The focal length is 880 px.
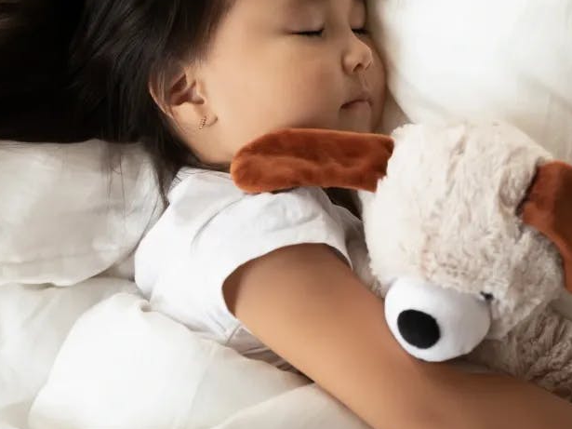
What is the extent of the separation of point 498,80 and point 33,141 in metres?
0.46

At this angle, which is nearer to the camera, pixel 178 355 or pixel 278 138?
pixel 278 138

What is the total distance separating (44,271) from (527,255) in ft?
1.58

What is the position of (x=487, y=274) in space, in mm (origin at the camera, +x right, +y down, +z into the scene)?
(130, 39, 561)

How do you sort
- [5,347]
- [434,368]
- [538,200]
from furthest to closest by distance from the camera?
[5,347], [434,368], [538,200]

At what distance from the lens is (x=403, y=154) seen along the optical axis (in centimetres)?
60

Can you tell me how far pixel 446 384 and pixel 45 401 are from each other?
35 cm

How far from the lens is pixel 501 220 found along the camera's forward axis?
557mm

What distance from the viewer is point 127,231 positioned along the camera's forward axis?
2.90 feet

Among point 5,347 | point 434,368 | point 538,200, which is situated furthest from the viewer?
point 5,347

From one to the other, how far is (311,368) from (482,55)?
12.3 inches

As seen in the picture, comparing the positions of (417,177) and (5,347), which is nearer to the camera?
(417,177)

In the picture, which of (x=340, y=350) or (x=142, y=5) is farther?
(x=142, y=5)

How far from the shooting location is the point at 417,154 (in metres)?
0.59

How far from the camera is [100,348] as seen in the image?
2.56 ft

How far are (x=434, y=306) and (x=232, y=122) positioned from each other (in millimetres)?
343

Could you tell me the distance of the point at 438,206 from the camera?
0.57 metres

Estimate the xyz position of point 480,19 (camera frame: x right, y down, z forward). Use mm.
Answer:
(174, -175, 772)

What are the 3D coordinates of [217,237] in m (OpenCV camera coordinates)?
(-0.06, 0.02, 0.76)

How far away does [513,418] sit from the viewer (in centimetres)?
68

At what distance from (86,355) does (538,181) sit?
43 cm

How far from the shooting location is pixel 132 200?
0.89 meters

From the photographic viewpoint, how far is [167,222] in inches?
32.5
